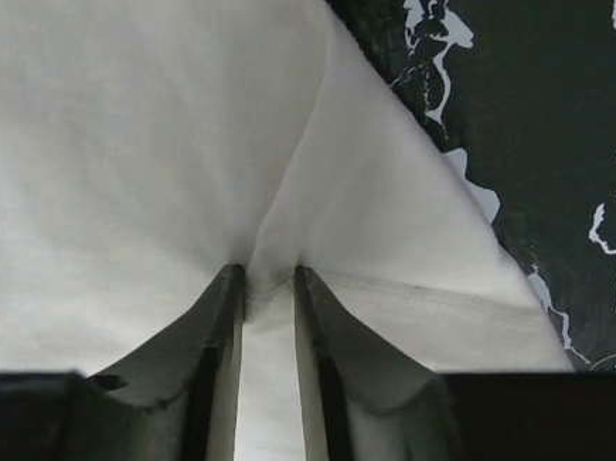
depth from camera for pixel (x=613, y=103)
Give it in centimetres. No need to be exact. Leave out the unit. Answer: 14
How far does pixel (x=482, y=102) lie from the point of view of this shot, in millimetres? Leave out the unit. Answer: 132
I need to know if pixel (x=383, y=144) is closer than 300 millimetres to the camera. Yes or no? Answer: Yes
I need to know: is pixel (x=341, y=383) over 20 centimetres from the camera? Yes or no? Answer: No
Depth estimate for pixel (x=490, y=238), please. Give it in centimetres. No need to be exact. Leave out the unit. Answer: 15
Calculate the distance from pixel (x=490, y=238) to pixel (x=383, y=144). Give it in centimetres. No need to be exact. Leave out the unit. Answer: 4
